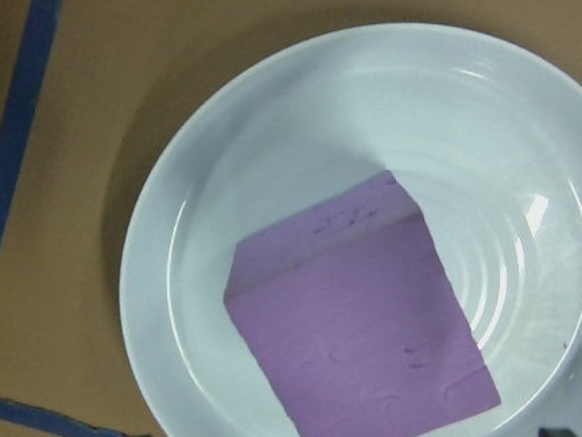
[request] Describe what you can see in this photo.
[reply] A purple block with a few dents and scratches sits on a round, pale plate. The plate rests on a brown surface with dark blue stripes near the left side and the bottom left corner.
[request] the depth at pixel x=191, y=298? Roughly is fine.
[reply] 9 in
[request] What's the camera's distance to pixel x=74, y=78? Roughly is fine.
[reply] 9 in
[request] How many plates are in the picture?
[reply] There is one plate.
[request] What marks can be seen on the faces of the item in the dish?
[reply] Small dents and scratches
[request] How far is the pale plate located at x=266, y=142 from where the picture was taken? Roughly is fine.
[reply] 9 in
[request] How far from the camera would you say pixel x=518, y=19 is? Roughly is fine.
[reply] 8 in
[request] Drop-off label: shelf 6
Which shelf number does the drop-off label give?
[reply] The label gives shelf 6.
